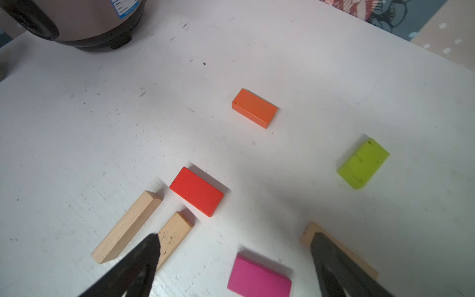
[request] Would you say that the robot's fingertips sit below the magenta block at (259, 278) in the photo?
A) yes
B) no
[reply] B
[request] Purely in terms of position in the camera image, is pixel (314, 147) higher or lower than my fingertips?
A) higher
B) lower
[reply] A
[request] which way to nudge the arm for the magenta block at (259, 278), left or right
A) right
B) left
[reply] A
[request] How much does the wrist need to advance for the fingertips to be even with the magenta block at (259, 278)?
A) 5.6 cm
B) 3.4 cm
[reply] B
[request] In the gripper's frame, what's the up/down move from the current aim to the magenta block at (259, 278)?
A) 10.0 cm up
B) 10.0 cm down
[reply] B
